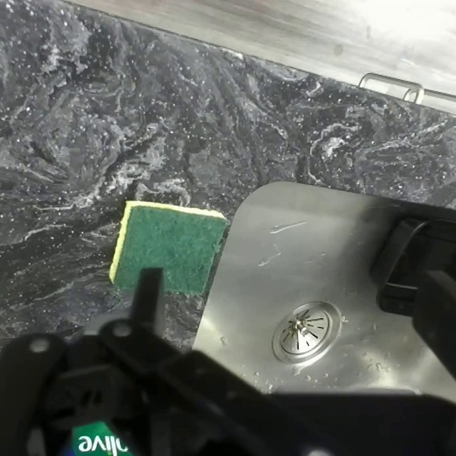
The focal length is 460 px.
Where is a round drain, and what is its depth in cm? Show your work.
Location: (306, 331)
Edges: (280, 359), (332, 307)
Apparent span = √((332 − 280)² + (359 − 307)²) = 74 px
Real span ≈ 11.3 cm
Distance from the camera = focal length × real span / apparent span = 460 × 11.3 / 74 = 70.2 cm
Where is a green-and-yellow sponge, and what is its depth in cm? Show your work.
Location: (171, 235)
Edges: (117, 242), (214, 255)
Apparent span = √((214 − 117)² + (255 − 242)²) = 98 px
Real span ≈ 8.0 cm
Distance from the camera = focal length × real span / apparent span = 460 × 8.0 / 98 = 37.6 cm
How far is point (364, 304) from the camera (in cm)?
72.7
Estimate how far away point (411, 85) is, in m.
1.507
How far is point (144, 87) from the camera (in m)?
0.320
